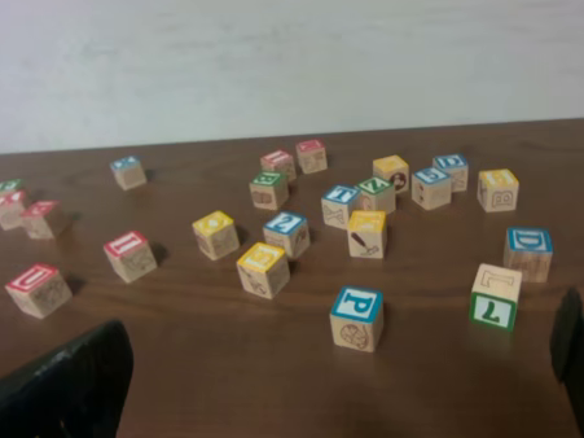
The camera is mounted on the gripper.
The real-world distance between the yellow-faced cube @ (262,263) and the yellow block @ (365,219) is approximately 3.9 in.
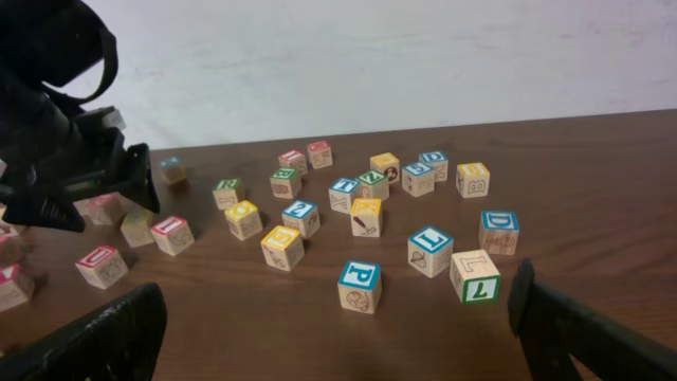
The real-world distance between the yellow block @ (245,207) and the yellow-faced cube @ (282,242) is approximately 3.3 in.
